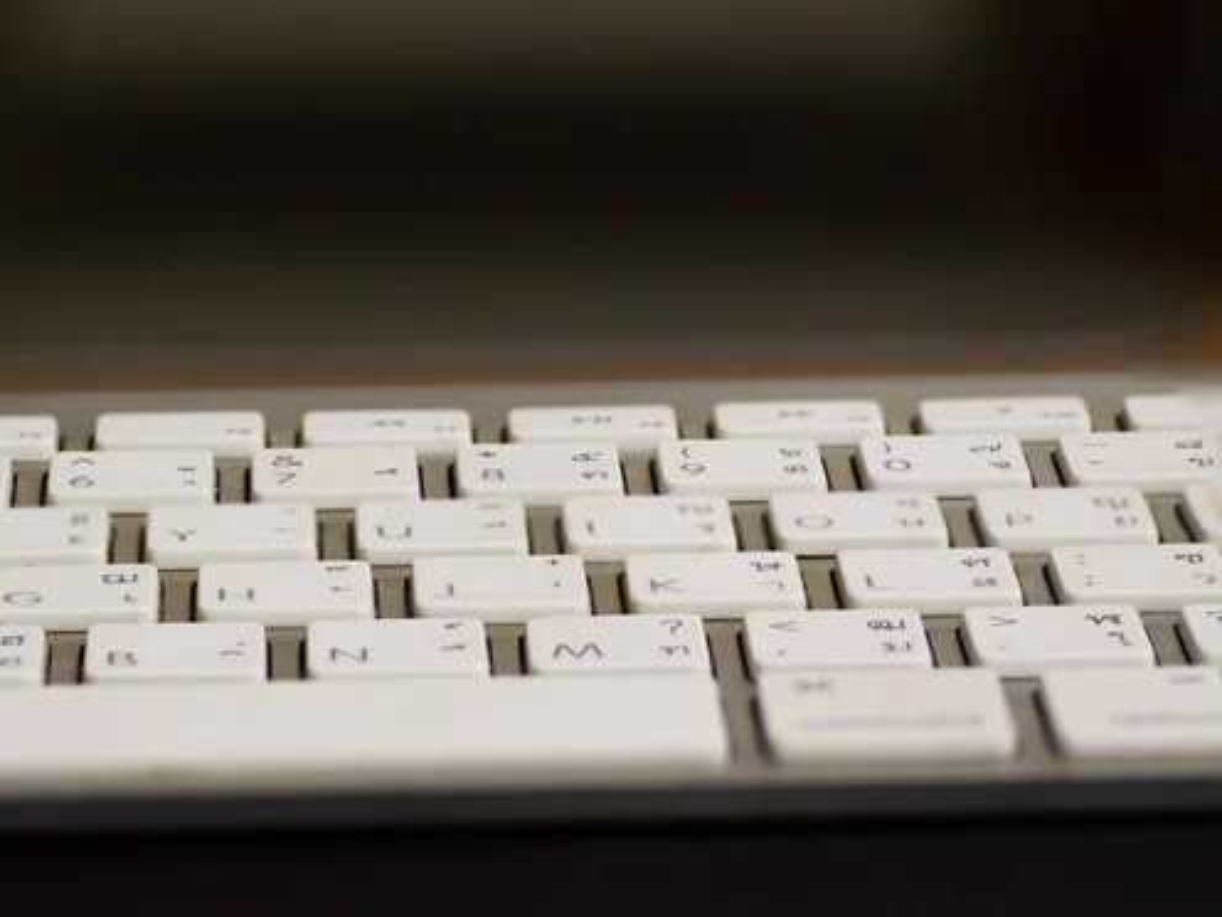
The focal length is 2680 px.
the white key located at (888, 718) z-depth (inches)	8
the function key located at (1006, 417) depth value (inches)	10
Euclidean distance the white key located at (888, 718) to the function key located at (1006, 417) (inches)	2
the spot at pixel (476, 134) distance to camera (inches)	10
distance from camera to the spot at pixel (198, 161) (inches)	10
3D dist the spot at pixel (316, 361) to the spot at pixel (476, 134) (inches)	1
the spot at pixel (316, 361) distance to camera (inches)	10
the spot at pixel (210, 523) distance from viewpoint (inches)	9
